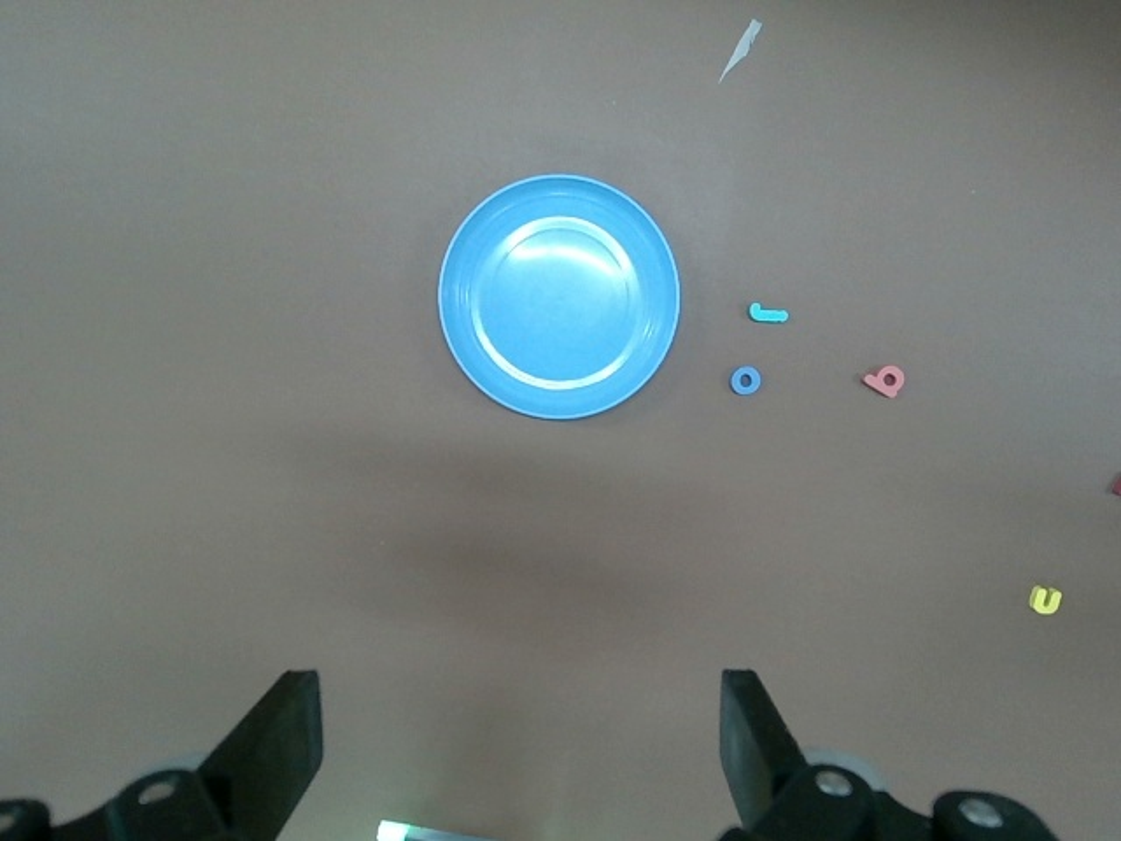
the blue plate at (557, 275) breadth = 19.6 cm
